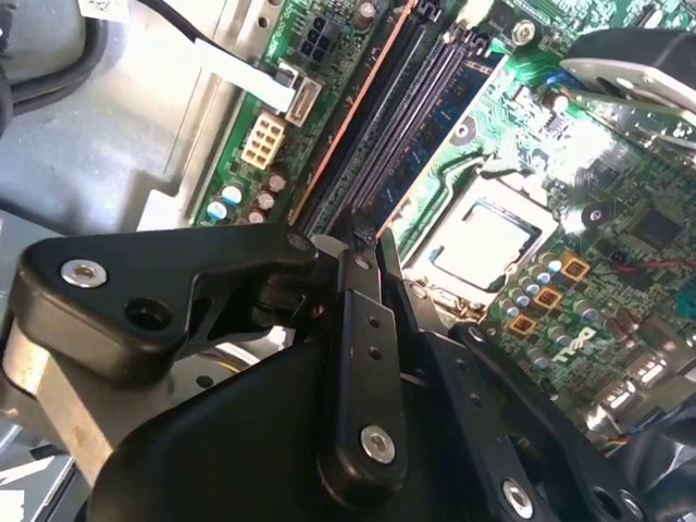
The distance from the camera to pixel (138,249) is 8.1 cm.
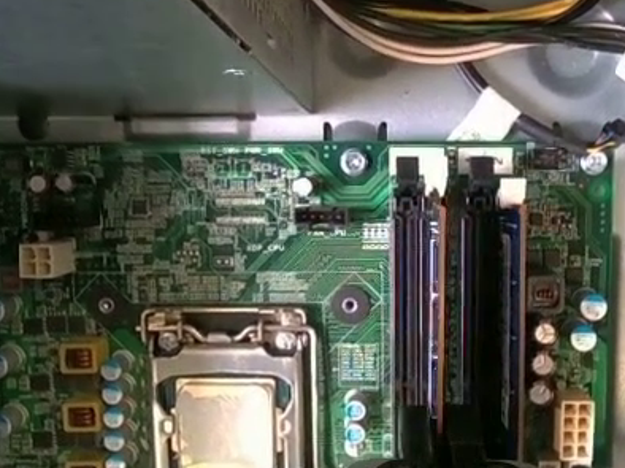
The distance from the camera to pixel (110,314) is 20.1 cm.
